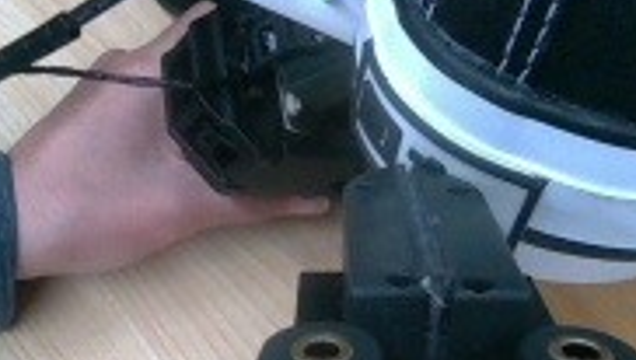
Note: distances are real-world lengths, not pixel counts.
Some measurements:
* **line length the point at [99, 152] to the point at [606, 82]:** 21 cm
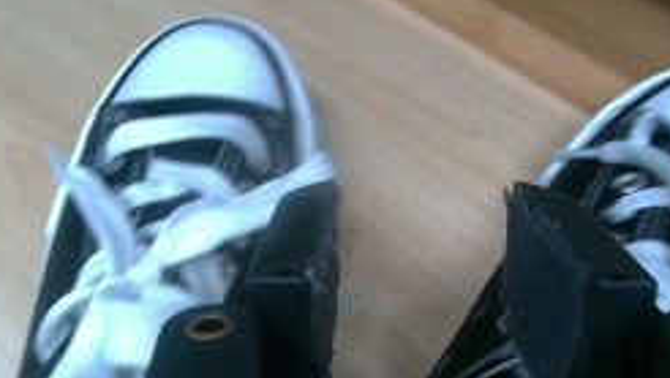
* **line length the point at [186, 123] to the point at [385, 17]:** 13 cm
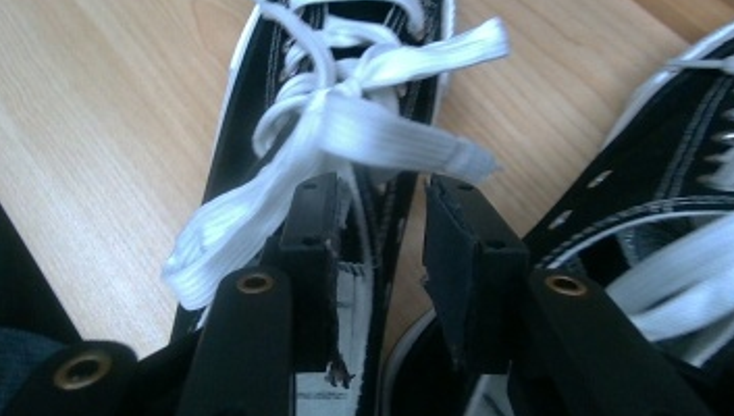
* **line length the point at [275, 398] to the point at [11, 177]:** 21 cm
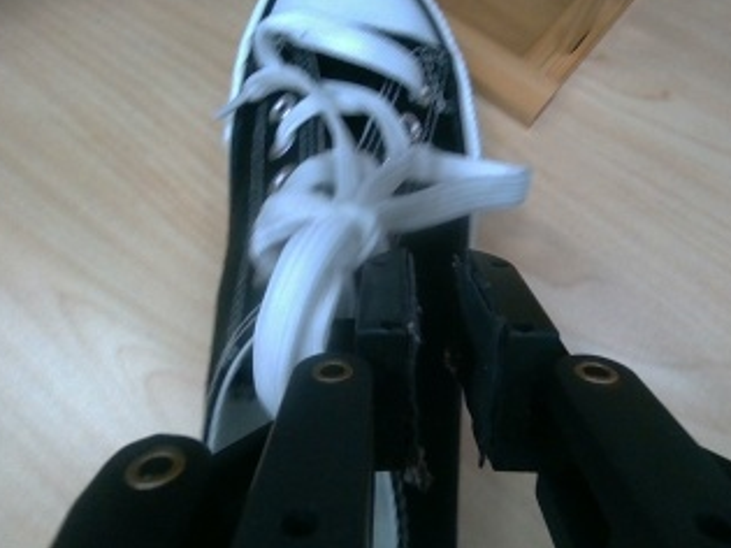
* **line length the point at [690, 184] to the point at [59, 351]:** 25 cm
